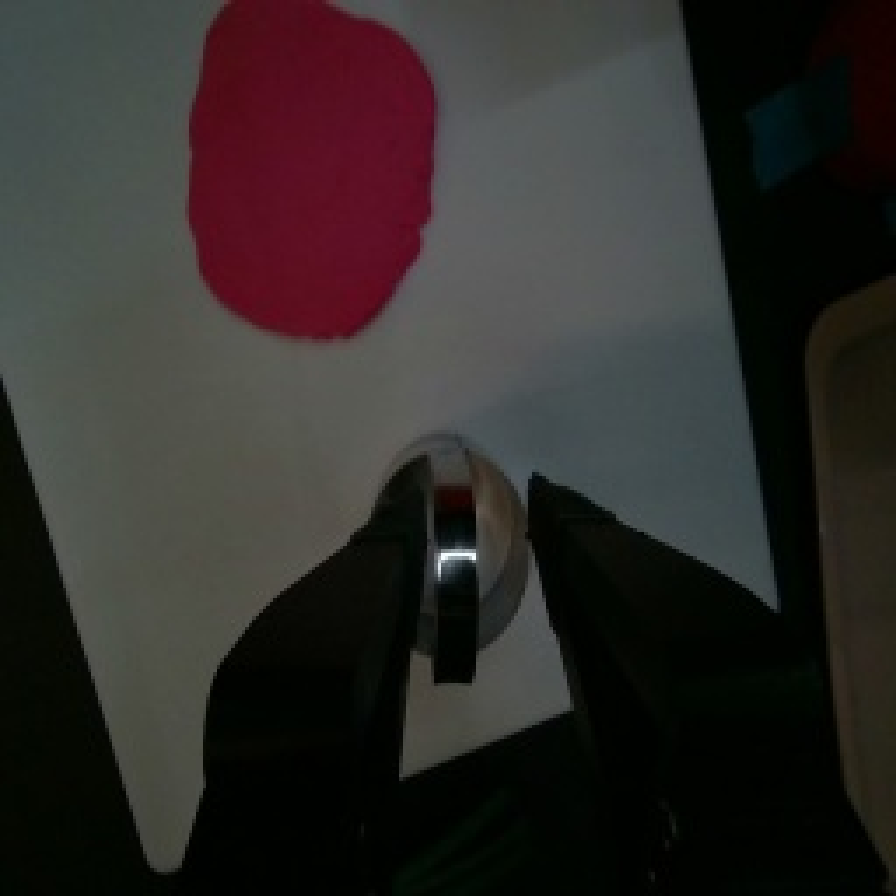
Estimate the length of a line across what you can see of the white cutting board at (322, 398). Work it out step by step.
Physical span ≈ 26.2 cm
Edges: (26, 446), (731, 332)
Apparent span = √((731 − 26)² + (446 − 332)²) = 714 px
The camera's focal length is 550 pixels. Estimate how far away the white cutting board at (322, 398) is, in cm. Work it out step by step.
Distance from the camera = focal length × physical span / apparent span = 550 × 26.2 / 714 = 20.2 cm
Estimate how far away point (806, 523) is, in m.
0.219
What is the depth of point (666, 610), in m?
0.083
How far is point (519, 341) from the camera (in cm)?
20.2
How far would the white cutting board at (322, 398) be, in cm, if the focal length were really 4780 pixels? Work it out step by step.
Distance from the camera = focal length × physical span / apparent span = 4780 × 26.2 / 714 = 175.4 cm
